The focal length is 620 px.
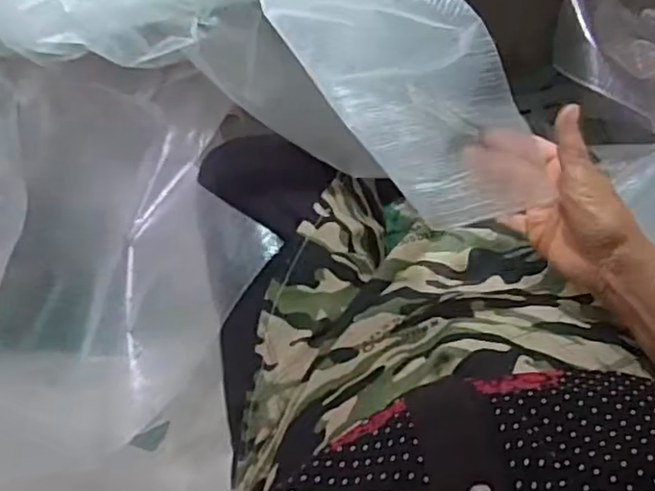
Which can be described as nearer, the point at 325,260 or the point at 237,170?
the point at 325,260

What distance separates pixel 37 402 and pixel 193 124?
0.313 meters

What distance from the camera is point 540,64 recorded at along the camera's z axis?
940mm

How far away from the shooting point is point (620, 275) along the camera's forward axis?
1.258 ft

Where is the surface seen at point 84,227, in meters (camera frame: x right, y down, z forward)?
(-0.196, -0.021, 0.594)

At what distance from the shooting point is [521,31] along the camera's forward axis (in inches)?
35.91

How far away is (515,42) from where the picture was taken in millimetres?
919

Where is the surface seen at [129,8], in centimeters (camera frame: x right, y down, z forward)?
(-11.5, -14.6, 39.9)

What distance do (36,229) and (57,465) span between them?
0.594ft

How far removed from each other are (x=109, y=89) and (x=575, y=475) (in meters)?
0.488

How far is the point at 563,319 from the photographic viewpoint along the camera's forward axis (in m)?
0.433

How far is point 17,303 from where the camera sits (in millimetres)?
534

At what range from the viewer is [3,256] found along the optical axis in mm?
464

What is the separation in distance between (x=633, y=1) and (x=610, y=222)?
678mm

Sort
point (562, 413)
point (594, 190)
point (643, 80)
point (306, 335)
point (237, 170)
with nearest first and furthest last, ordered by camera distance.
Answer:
point (562, 413)
point (594, 190)
point (306, 335)
point (237, 170)
point (643, 80)

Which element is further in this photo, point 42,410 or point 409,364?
point 42,410

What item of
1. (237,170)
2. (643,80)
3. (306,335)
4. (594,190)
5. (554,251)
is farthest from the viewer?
(643,80)

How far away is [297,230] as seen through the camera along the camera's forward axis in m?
0.597

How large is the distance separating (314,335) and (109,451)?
7.43 inches

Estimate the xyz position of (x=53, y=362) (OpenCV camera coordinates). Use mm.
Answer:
(-201, 86, 559)

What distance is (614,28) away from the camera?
0.791m

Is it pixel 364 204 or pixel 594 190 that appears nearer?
pixel 594 190

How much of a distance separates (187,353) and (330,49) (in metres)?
0.595
